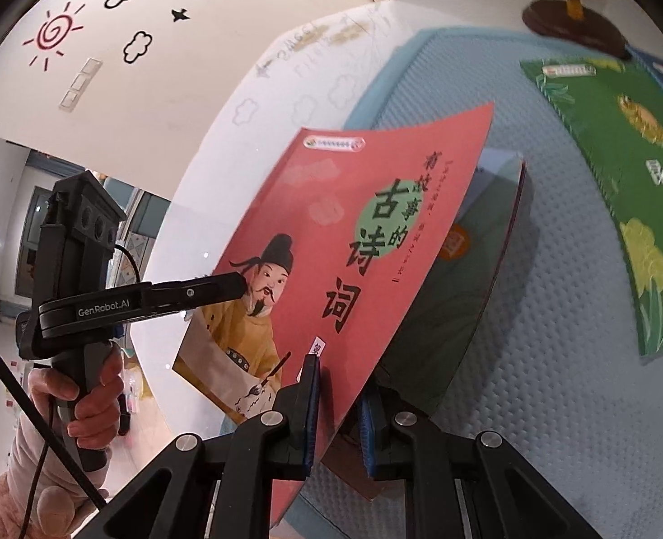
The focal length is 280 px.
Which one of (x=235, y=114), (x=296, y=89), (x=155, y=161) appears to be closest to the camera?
(x=296, y=89)

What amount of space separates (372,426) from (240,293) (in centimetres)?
15.0

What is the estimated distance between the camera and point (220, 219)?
329mm

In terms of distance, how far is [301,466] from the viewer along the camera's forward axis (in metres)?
0.065

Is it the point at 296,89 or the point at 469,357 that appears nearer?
the point at 469,357

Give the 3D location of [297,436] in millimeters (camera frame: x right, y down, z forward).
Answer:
(-11, 51, 74)

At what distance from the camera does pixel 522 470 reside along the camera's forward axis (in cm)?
4.8

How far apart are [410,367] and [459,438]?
0.076 metres

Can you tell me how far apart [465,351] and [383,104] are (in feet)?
0.699

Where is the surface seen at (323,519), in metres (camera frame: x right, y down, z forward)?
(-0.006, 0.180, 0.141)

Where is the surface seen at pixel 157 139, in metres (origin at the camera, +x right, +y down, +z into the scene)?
(-0.794, -0.616, 0.998)

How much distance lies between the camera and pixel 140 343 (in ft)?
1.411

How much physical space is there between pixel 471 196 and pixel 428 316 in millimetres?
78

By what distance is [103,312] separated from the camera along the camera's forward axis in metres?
0.131

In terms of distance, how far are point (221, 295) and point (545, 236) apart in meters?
0.213

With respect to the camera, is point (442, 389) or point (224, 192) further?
point (224, 192)

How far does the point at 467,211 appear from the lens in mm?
149

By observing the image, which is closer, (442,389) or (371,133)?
(442,389)

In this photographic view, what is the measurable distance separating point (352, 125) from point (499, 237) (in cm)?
16.9

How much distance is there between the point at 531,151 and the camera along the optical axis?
0.427 feet

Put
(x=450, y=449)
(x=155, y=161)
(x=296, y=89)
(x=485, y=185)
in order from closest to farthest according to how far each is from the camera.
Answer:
(x=450, y=449) → (x=485, y=185) → (x=296, y=89) → (x=155, y=161)

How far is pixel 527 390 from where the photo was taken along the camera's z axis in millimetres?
103

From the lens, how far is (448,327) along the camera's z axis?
0.456 feet
